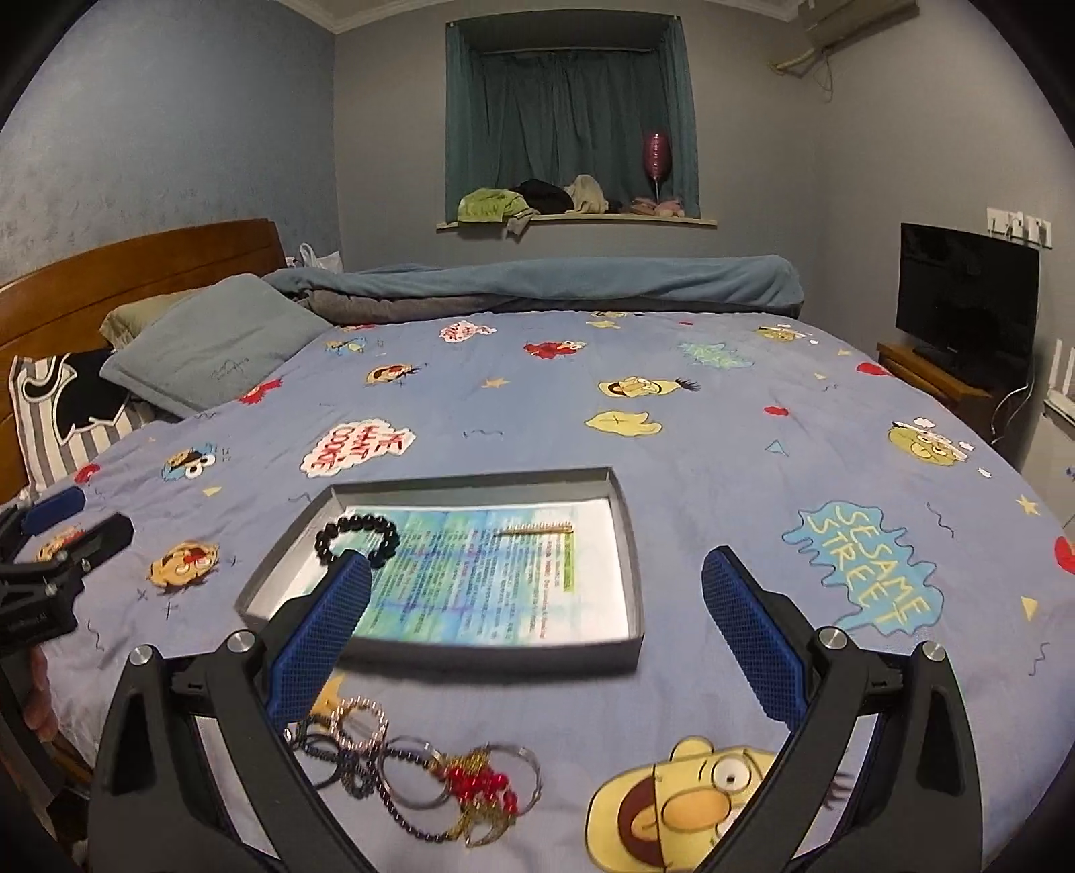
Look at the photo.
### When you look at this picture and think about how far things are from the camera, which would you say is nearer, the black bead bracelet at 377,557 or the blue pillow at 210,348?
black bead bracelet

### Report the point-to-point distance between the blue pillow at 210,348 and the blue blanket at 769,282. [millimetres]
1572

